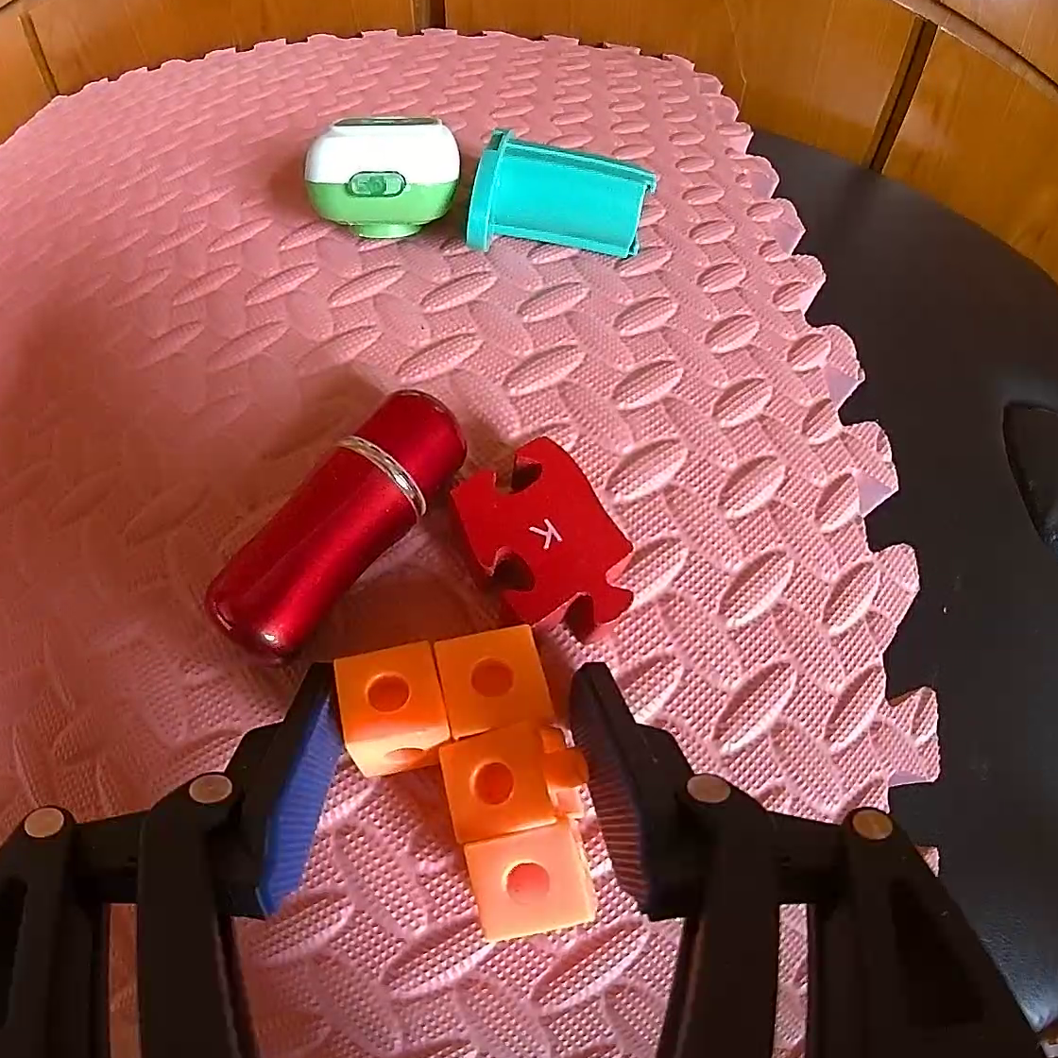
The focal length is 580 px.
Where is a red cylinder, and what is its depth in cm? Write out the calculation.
Pixel: (337, 522)
Edge pixels: (298, 486), (377, 559)
Apparent span = sqrt((377 - 298)^2 + (559 - 486)^2) = 108 px
Real span: about 2.3 cm
Distance = focal length * real span / apparent span = 580 * 2.3 / 108 = 12.4 cm
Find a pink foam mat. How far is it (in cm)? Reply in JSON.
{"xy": [139, 390], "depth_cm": 16.8}
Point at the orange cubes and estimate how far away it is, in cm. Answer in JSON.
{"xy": [470, 730], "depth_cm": 10.0}
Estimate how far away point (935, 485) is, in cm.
15.0
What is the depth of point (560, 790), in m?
0.094
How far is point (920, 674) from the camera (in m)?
0.122
